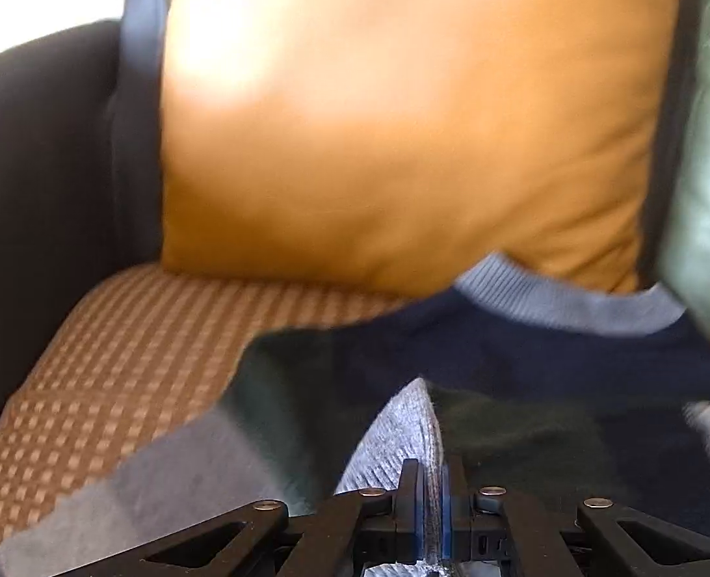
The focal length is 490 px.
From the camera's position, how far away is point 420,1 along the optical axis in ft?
0.954

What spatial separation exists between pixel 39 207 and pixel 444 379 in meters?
0.359

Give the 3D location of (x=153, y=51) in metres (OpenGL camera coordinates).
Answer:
(-0.189, 0.221, -0.379)

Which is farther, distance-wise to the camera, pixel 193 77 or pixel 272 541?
pixel 193 77

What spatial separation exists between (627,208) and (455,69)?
0.552ft

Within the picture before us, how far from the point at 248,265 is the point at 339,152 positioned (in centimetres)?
11.7

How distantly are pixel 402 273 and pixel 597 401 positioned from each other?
0.175 metres

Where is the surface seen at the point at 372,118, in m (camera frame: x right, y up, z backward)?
(0.010, 0.122, -0.332)

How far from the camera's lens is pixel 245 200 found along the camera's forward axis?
14.61 inches

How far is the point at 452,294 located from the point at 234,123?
209mm

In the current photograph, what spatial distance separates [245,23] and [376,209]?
17.8 cm

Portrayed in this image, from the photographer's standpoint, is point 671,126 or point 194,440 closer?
point 194,440

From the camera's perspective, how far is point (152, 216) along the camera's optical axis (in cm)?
44.4

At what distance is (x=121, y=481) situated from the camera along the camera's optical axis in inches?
9.28

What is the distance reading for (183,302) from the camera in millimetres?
370

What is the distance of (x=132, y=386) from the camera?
30.0cm

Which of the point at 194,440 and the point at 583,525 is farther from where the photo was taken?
the point at 194,440

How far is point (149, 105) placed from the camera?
0.403 m

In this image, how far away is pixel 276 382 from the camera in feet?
0.927

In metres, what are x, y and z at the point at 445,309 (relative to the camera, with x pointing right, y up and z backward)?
(0.063, -0.014, -0.337)

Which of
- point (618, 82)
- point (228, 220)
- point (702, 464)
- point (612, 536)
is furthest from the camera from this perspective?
point (228, 220)

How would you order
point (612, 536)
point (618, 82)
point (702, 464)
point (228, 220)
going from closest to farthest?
1. point (612, 536)
2. point (702, 464)
3. point (618, 82)
4. point (228, 220)

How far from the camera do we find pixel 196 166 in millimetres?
365
